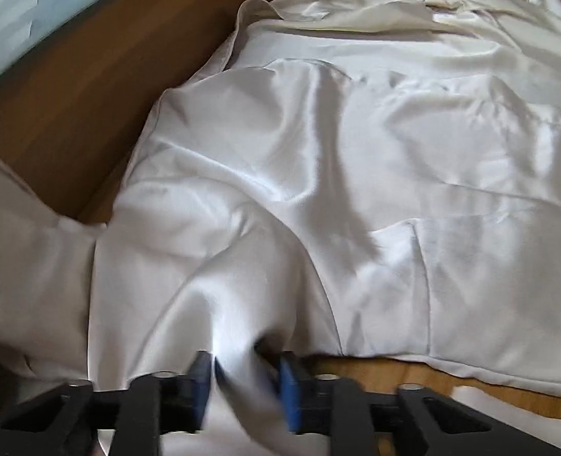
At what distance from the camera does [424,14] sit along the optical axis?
33.9 cm

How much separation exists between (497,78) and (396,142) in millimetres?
135

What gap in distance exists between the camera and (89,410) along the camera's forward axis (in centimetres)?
6.9

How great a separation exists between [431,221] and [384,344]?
69 mm

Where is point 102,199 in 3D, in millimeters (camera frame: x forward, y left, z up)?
(276, 137, 24)

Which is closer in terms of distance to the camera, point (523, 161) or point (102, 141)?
point (523, 161)

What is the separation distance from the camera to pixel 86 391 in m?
0.073

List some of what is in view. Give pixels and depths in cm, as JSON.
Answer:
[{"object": "cream satin garment", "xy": [405, 165], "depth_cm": 21.4}]

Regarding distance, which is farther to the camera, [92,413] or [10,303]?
[10,303]

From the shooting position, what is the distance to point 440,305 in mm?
164

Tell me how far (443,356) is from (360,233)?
0.246 ft

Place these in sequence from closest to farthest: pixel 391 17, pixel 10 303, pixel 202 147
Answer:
pixel 10 303
pixel 202 147
pixel 391 17

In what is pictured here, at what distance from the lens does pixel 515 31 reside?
12.54 inches

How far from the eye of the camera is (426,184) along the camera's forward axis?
0.203 meters

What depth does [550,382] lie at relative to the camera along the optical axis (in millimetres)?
130

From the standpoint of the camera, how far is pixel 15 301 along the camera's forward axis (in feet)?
0.474

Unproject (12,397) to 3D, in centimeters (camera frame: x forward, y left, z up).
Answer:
(16.7, 15.4, -9.6)

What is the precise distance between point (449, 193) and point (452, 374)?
96mm
